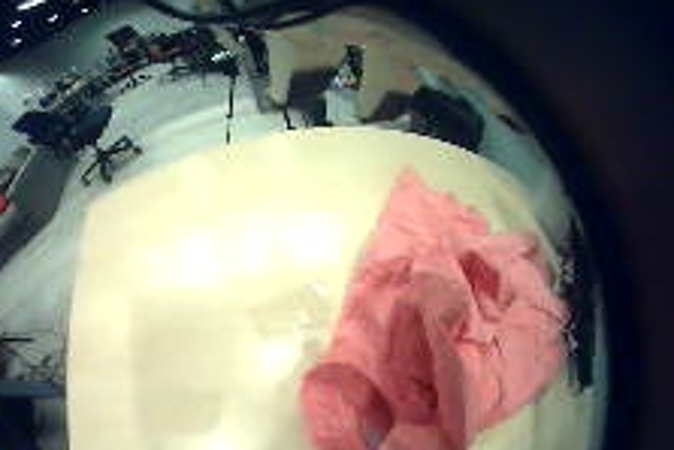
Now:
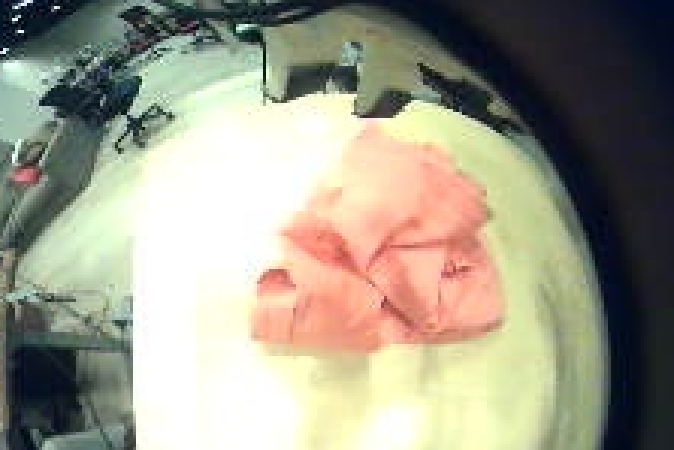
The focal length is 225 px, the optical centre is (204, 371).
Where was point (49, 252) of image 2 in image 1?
[12, 284]
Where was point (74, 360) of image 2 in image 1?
[31, 407]
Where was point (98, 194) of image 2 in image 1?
[62, 228]
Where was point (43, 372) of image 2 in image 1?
[1, 416]
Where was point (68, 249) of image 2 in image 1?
[29, 283]
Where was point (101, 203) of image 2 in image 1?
[63, 239]
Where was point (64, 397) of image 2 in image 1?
[24, 441]
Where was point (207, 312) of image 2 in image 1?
[135, 405]
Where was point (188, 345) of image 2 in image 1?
[118, 438]
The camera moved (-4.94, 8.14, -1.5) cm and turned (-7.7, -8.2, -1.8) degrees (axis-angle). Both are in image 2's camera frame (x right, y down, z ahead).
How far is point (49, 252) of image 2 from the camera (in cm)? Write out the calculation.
In image 1: (12, 284)
Lens distortion: too large to triangulate
Depth by eye ≈ 218.9 cm
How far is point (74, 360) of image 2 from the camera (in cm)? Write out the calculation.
In image 1: (31, 407)
Lens distortion: too large to triangulate
Depth by eye ≈ 174.1 cm
